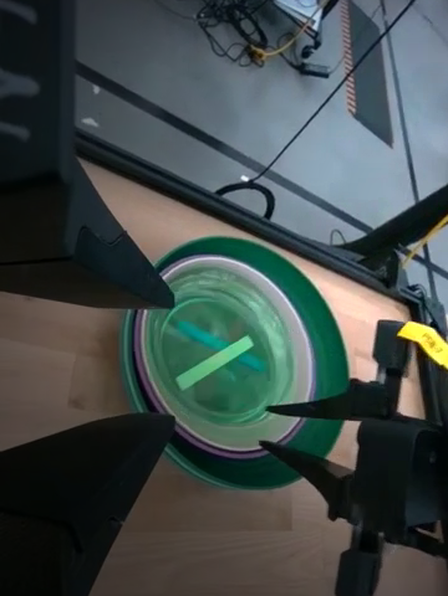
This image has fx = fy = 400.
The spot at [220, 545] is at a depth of thirty-six centimetres.
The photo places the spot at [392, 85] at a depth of three hundred forty-three centimetres.
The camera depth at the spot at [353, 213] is two hundred thirty-nine centimetres.
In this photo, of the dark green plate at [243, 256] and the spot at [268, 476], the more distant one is the dark green plate at [243, 256].
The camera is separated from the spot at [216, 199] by fifty centimetres.
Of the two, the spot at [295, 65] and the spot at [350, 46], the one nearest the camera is the spot at [295, 65].
